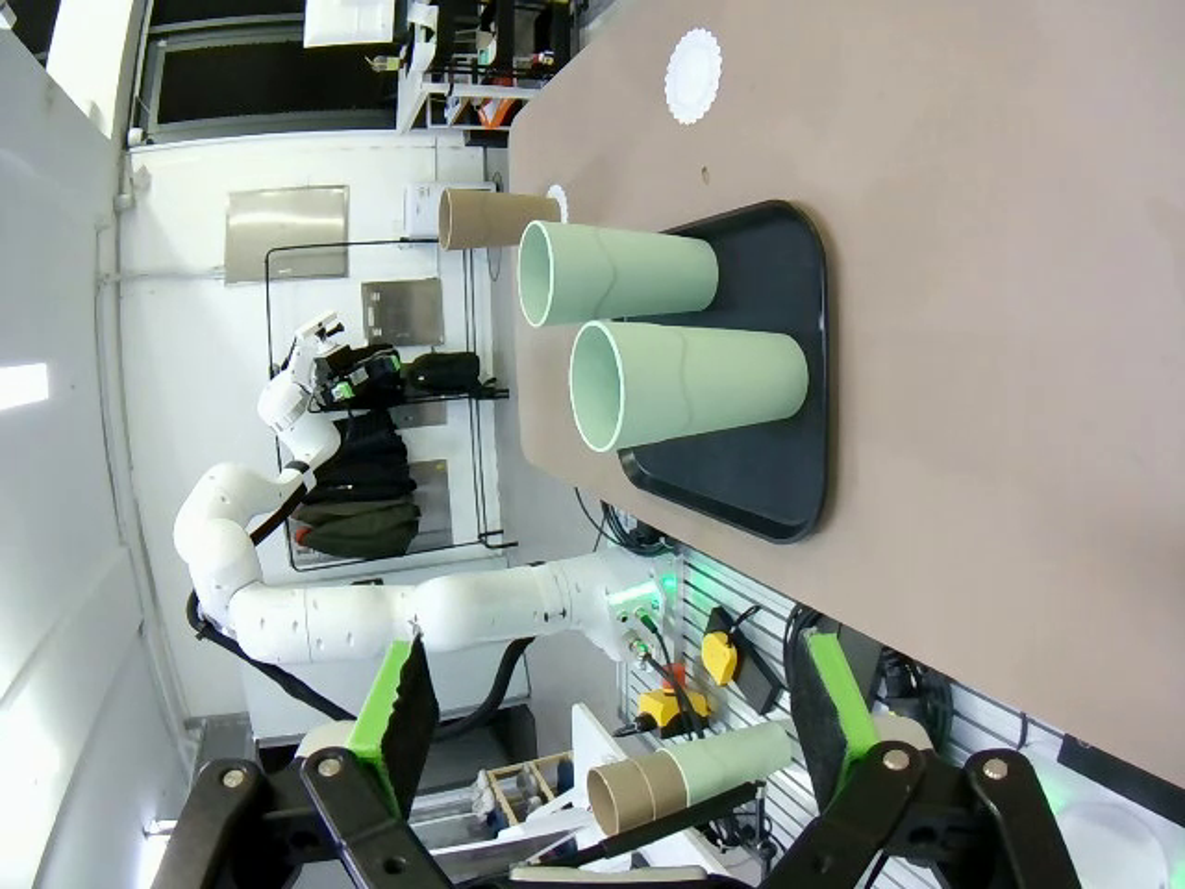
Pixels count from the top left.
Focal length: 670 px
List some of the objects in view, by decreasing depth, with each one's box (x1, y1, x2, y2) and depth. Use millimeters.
- brown paper cup: [439, 189, 561, 250]; 815 mm
- light green cup: [665, 722, 794, 806]; 722 mm
- white paper doily: [665, 28, 722, 124]; 547 mm
- black tray: [618, 200, 830, 543]; 537 mm
- light green cup: [518, 220, 718, 328]; 494 mm
- light green cup: [568, 322, 809, 452]; 405 mm

